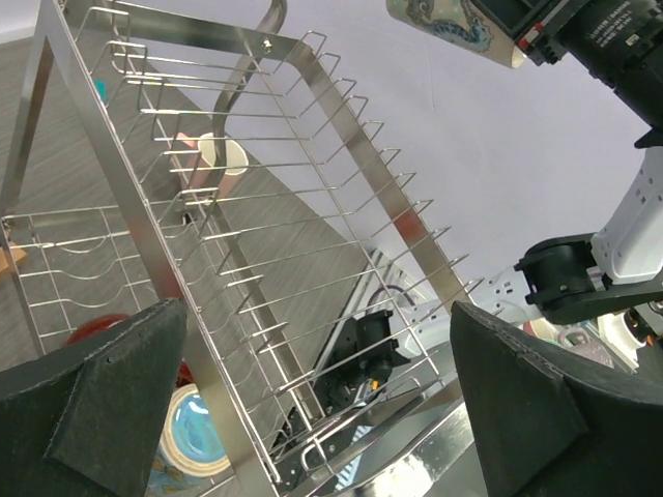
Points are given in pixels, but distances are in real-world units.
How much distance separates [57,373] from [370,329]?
1.940 feet

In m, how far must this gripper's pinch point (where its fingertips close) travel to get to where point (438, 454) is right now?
0.15

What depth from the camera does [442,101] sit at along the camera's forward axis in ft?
2.47

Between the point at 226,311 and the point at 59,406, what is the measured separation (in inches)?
24.23

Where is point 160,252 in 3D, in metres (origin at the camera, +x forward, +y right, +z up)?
(0.246, -0.095, -0.002)

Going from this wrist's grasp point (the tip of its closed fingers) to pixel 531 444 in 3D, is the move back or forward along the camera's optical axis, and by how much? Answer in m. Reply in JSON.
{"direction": "back", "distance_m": 0.058}

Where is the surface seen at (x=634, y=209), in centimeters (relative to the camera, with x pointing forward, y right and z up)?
(45.1, 30.4, 3.9)

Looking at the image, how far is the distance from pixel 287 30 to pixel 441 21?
17.13 inches

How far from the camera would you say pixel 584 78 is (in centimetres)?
65.9

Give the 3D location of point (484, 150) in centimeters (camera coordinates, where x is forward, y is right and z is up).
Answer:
(77.3, 26.2, 16.8)

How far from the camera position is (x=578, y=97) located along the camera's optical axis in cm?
67.6

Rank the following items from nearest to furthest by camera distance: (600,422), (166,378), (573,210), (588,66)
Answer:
(600,422) → (166,378) → (588,66) → (573,210)

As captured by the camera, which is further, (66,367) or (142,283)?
(142,283)

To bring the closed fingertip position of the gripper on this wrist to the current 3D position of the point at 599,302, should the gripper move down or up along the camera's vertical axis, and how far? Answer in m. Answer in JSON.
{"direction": "down", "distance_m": 0.043}

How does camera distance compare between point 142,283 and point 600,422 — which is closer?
point 600,422

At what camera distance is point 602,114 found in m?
0.68

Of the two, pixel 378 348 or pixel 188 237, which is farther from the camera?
pixel 188 237

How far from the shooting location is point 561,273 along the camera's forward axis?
52.5cm

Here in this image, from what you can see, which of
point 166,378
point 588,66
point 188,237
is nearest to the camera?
point 166,378

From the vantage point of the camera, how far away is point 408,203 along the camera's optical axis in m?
0.42

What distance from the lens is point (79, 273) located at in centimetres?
57.7

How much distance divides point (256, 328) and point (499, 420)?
61.5 centimetres

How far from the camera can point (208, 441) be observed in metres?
0.40

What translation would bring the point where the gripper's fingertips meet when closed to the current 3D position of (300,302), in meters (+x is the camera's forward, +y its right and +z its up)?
(0.626, -0.049, -0.076)

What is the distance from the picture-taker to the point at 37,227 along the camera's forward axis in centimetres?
57.6

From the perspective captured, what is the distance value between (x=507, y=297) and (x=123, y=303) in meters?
0.50

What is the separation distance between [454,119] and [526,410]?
2.408 ft
